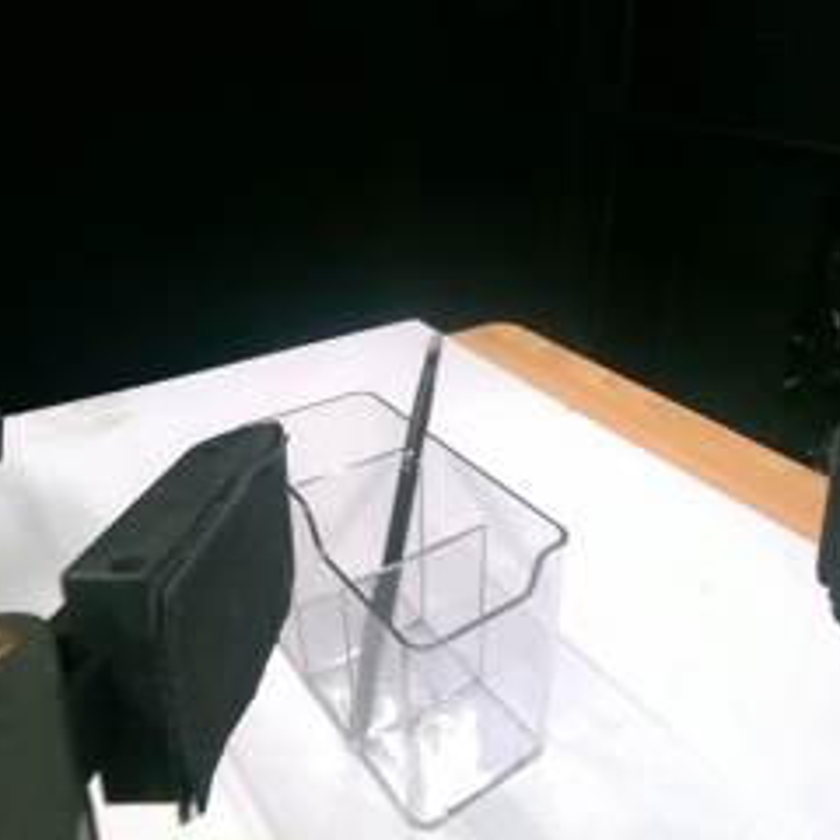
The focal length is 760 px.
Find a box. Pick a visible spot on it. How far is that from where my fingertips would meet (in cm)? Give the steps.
Where the fingertips would meet: at (549, 464), depth ≈ 11.2 cm
Box: at (484, 701), depth ≈ 24.7 cm
Forward = object depth − fingertip depth = 24.7 − 11.2 = 13.5 cm
Right of the fingertips ≈ -1.0 cm
Down from the fingertips ≈ 8.5 cm
Total distance = √(forward² + right² + down²) = √(13.5² + (-1.0)² + 8.5²) = 16.0 cm
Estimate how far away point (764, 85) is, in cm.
134.9
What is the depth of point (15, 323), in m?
0.83
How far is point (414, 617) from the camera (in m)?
0.27
